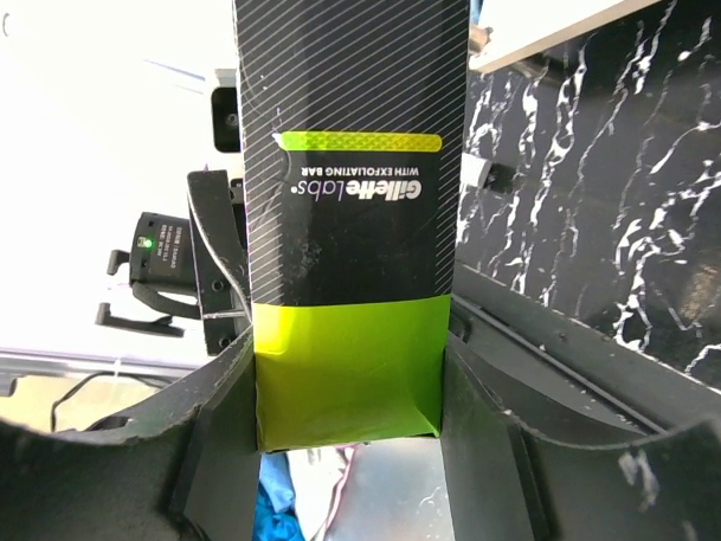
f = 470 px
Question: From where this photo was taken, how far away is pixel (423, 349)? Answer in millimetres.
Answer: The z-distance from the camera to pixel (423, 349) is 119 mm.

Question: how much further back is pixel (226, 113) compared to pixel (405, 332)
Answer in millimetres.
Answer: The distance from the camera to pixel (226, 113) exceeds that to pixel (405, 332) by 146 mm.

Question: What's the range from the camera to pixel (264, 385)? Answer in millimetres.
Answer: The distance from the camera to pixel (264, 385) is 114 mm.

